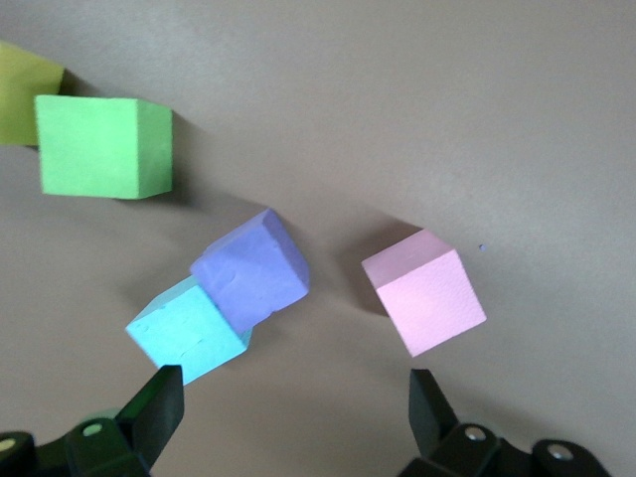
Laterally, the sky-blue block located at 183,332 lies away from the gripper tips by 3.4 inches to the left.
To be aimed dead at the green block located at 104,148, I should move in my camera view up.
For the fingers to line up with the green block located at 104,148, the hand should shift 4.8 inches to the left.
Using the gripper's own axes, the move from the fingertips to the pink block located at 424,289 is 3.2 inches to the right, 0.9 inches up and 3.9 inches forward.
Seen from the camera, the green block located at 104,148 lies at a depth of 9.2 inches.
